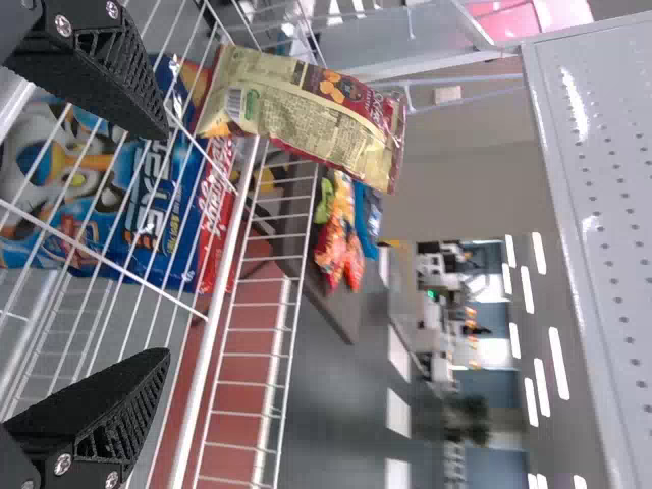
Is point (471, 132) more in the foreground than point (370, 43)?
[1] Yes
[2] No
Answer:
1
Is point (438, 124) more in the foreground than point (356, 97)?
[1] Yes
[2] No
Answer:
2
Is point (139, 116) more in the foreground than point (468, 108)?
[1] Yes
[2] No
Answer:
1
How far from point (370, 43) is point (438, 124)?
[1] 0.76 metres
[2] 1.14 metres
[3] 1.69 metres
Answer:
1
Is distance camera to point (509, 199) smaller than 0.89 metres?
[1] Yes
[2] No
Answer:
2
